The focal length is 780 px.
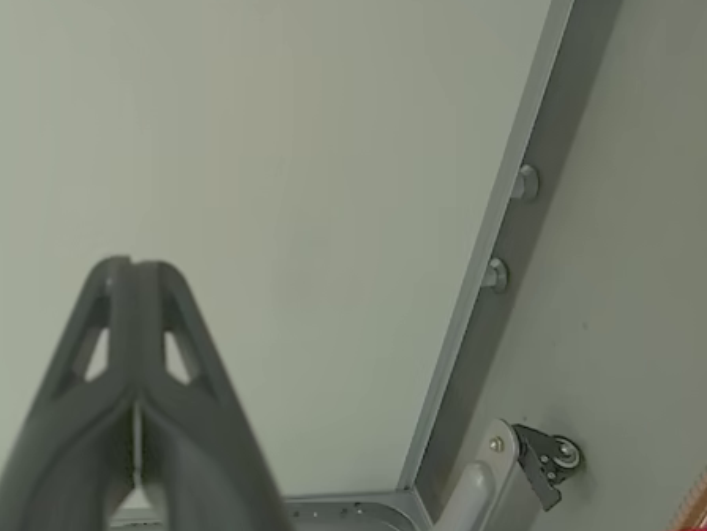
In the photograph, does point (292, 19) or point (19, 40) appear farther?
point (292, 19)

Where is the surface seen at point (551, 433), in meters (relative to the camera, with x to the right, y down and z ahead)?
(0.186, 0.166, 0.872)

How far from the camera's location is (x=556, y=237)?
85.3 centimetres

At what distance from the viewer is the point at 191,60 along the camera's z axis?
62.4 centimetres

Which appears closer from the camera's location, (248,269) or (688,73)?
(688,73)

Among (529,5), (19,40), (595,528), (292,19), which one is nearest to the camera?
(19,40)

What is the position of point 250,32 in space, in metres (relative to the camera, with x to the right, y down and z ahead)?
(-0.080, -0.190, 0.628)

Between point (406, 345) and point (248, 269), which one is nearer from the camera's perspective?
point (248, 269)

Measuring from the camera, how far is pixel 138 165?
66.0 centimetres

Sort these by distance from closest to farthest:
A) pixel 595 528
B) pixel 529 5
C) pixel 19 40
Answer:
pixel 19 40 → pixel 529 5 → pixel 595 528

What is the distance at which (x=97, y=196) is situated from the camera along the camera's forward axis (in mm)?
662

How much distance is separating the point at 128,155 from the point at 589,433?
1.635 feet

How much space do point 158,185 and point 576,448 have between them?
46.3cm

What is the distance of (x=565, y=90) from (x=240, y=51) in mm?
343

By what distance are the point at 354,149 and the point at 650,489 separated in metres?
0.374

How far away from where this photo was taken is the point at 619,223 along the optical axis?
2.530 ft

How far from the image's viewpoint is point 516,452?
2.634 feet

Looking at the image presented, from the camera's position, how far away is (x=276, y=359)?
2.756 ft

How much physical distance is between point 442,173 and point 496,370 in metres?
0.285

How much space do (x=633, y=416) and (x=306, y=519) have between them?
0.387 metres

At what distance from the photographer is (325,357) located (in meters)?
0.858

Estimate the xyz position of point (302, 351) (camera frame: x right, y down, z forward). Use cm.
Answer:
(-5.4, 9.1, 84.3)

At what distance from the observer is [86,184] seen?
0.652 m
